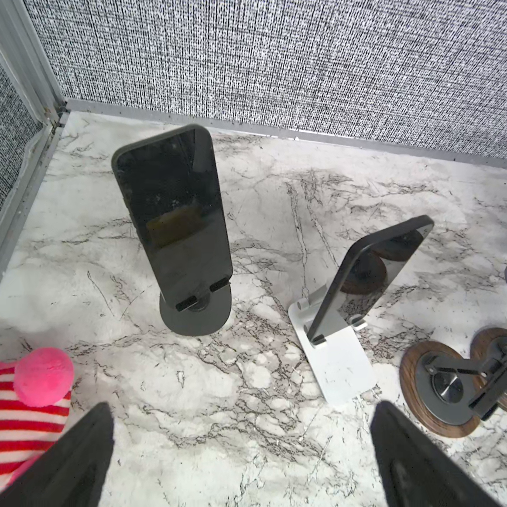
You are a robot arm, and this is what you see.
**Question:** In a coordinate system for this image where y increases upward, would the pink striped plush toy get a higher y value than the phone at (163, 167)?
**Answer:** no

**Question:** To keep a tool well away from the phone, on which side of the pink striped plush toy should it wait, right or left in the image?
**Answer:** left

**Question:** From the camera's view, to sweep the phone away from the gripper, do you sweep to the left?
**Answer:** yes

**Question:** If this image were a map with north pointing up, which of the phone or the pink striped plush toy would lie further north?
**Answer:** the phone

